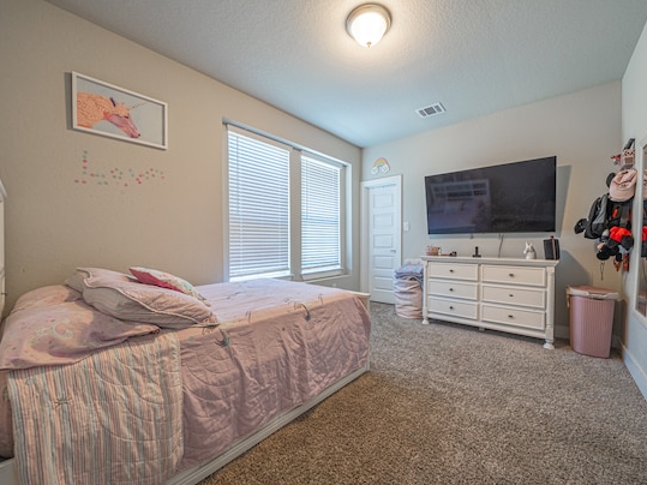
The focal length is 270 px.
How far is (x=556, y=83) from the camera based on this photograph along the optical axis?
2482 mm

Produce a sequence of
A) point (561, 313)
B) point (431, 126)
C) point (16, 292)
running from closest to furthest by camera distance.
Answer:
1. point (16, 292)
2. point (561, 313)
3. point (431, 126)

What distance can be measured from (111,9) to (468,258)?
12.1 ft

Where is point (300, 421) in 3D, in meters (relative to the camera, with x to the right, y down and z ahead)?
(-0.12, 1.05, 1.59)

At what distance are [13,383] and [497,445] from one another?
6.46 ft

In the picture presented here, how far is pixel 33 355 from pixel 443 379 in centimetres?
221

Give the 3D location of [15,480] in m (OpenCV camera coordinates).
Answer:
(-0.91, 0.71, 0.88)

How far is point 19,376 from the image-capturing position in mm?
914

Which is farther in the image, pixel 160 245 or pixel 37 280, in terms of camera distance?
pixel 160 245

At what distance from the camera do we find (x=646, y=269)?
1.69 metres

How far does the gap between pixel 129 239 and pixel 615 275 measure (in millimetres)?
4419

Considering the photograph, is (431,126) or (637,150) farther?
(431,126)

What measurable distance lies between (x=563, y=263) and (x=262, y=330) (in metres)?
3.21

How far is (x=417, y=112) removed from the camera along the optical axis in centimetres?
318

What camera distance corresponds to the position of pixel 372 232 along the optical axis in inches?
176

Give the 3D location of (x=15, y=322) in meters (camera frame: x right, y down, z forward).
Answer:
(-1.23, 0.32, 1.19)

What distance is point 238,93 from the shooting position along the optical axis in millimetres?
2871

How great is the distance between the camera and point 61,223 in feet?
6.40

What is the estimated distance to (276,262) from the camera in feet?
11.3

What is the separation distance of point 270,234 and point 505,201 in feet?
9.24

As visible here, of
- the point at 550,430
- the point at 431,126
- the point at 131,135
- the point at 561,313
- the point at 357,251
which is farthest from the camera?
the point at 357,251

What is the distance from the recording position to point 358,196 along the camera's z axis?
4485 mm
